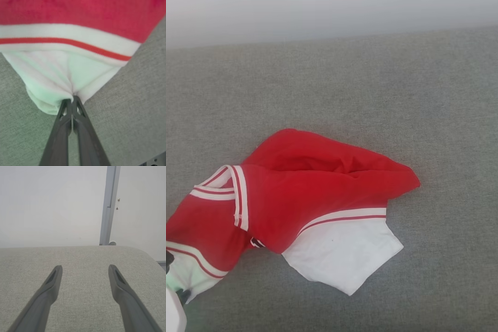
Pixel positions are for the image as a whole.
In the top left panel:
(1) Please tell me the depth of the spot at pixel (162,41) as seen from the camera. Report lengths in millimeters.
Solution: roughly 108mm
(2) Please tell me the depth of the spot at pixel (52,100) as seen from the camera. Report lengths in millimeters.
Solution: roughly 96mm
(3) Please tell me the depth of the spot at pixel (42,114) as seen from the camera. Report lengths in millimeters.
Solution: roughly 105mm
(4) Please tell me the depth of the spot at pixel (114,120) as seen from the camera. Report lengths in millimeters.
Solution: roughly 114mm
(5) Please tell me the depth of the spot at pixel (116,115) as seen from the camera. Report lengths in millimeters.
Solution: roughly 114mm
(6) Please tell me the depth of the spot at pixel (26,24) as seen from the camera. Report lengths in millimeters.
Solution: roughly 90mm
